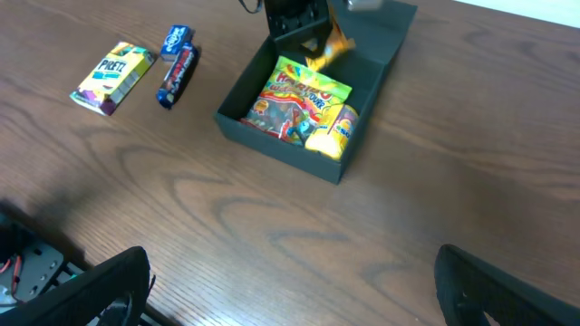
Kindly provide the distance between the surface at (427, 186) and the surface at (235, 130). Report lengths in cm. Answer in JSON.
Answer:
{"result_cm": 30}
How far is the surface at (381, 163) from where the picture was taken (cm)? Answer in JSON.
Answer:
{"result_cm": 45}
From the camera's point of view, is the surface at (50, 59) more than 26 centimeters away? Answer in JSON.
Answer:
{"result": true}
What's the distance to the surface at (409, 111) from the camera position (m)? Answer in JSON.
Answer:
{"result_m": 0.49}
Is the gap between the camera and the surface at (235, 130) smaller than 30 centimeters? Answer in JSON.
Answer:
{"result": false}
